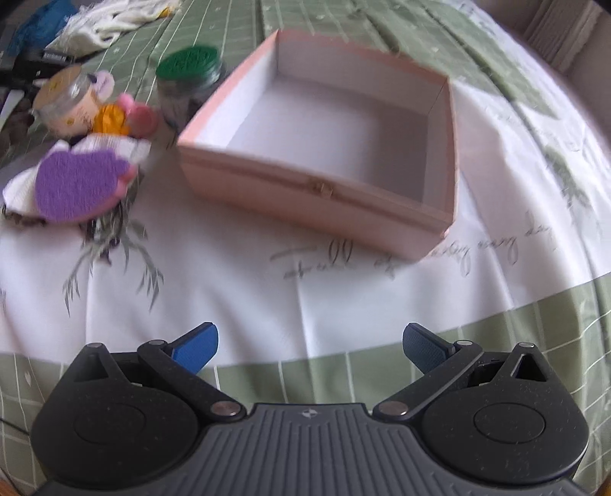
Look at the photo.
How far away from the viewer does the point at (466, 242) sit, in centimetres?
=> Approximately 23.6 centimetres
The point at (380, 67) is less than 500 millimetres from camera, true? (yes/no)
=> Yes
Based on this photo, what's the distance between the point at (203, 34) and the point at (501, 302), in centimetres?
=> Approximately 56.0 centimetres
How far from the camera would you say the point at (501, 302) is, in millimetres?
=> Approximately 212 millimetres
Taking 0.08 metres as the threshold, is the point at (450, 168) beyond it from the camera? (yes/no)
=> Yes
